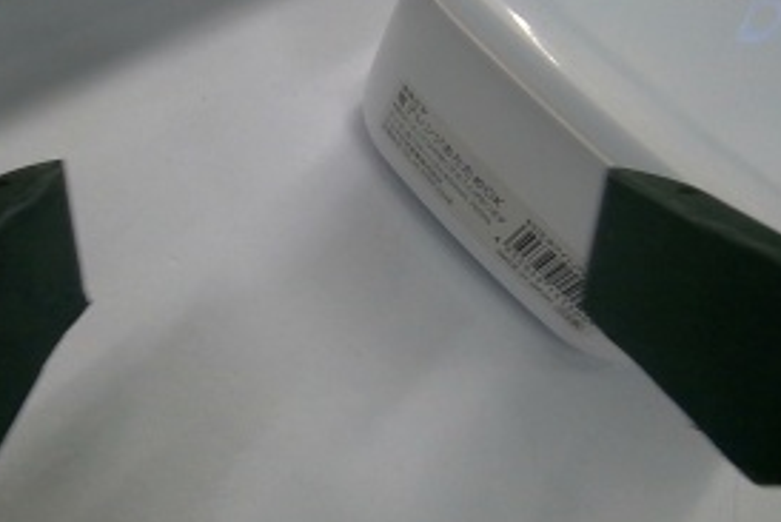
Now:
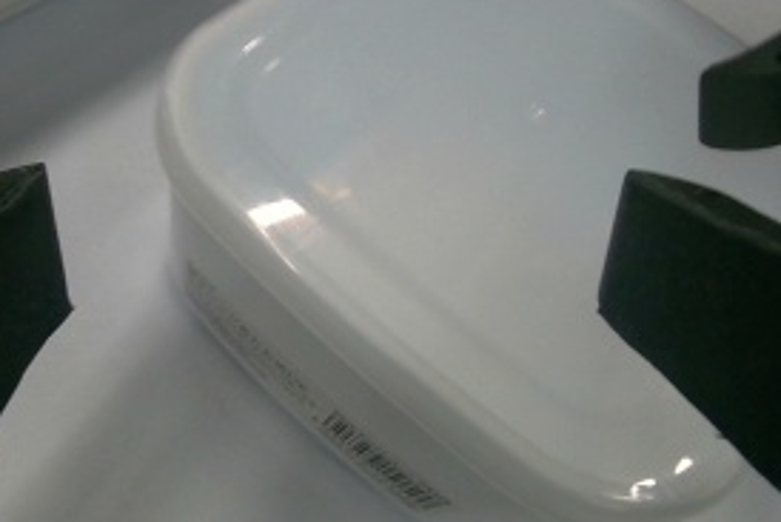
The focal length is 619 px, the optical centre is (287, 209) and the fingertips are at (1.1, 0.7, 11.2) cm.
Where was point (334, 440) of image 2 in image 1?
[512, 261]
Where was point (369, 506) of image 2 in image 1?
[520, 339]
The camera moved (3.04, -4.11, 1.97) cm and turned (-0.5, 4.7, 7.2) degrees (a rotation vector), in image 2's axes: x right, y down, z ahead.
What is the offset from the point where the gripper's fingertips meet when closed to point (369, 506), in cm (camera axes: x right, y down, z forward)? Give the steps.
In image 1: (520, 339)
Lens distortion: small
With the camera's turn undone = (520, 339) rotated by (0.5, -4.7, -7.2) degrees = (477, 304)
Parallax in y = 304 - 506 = -202 px
Pixels from centre = 304 - 209 = 95 px
Depth = (focal length * move down - pixels from centre * move ahead) / parallax = (619 * (-4.11) - 95 * 1.97) / (-202) = (-2544.09 - 187.15) / (-202) = -2731.24 / (-202) = 13.5 cm
Right of the camera = (x - centre x) * depth / focal length = (369 - 287) * 13.5 / 619 = 1.8 cm
Down from the camera = (y - centre y) * depth / focal length = (506 - 209) * 13.5 / 619 = 6.5 cm
Offset = (right, down, depth) - fingertips = (1.8, 6.5, 13.5) - (1.1, 0.7, 11.2) = (0.7, 5.8, 2.3) cm
Between the fingers? no
